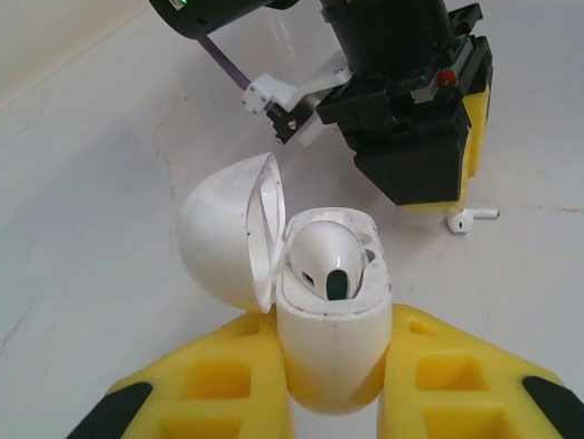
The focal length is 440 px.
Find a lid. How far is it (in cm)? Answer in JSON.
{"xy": [232, 217], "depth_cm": 7.0}
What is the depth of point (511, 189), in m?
0.289
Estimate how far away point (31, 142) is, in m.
0.444
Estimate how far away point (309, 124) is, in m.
0.273
